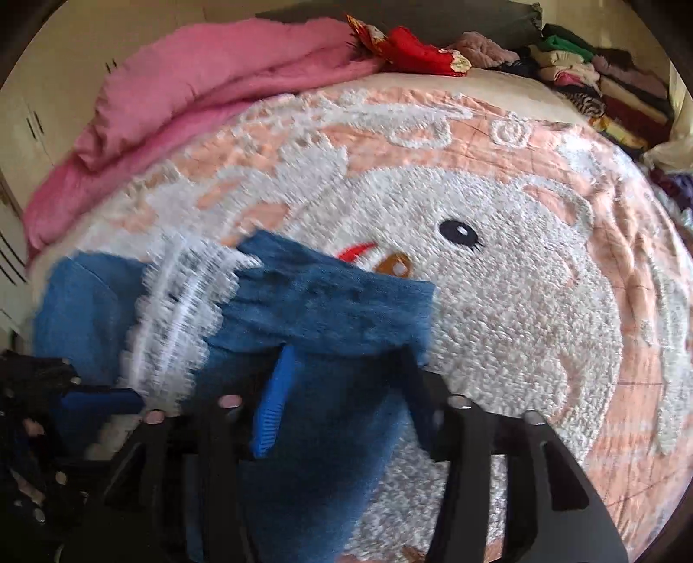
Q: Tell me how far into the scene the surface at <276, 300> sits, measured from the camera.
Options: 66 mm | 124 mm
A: 124 mm
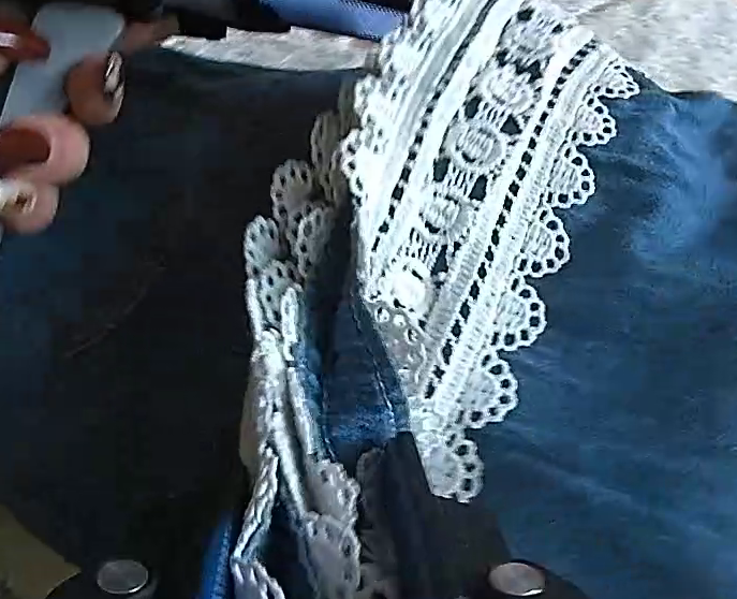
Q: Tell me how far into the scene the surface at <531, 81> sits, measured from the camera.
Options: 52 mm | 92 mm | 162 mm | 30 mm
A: 162 mm
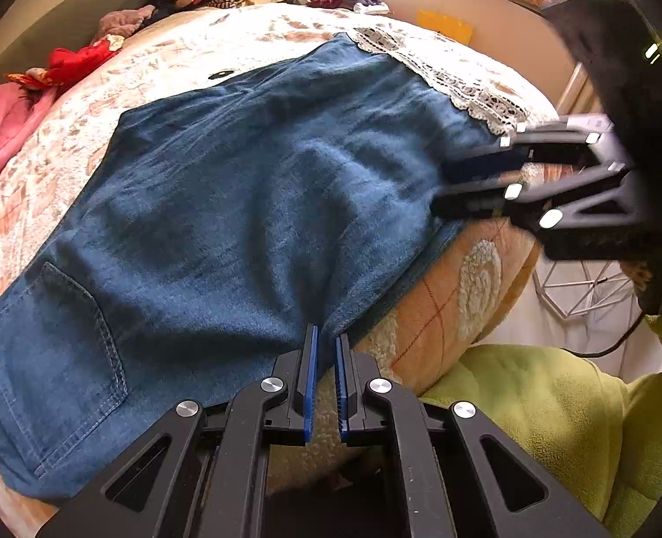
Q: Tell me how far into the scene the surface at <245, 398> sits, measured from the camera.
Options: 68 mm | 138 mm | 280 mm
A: 68 mm
